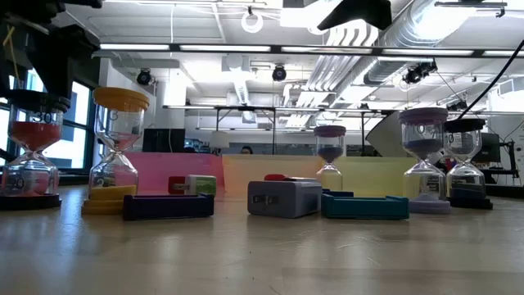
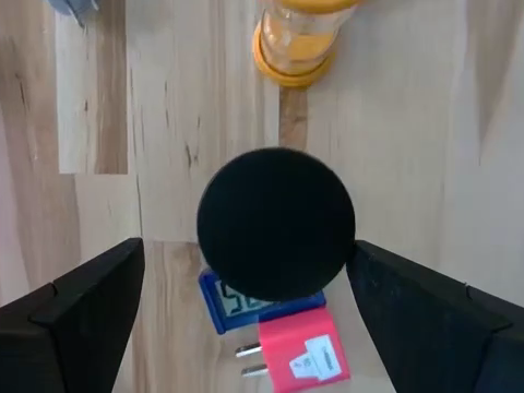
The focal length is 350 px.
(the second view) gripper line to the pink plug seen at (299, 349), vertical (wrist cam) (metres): down: 0.073
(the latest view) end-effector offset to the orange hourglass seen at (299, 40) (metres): right: 0.024, up: 0.067, forward: 0.054
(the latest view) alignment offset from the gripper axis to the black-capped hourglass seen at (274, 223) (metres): right: 0.008, up: 0.014
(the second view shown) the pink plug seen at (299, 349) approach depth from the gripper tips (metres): 0.041
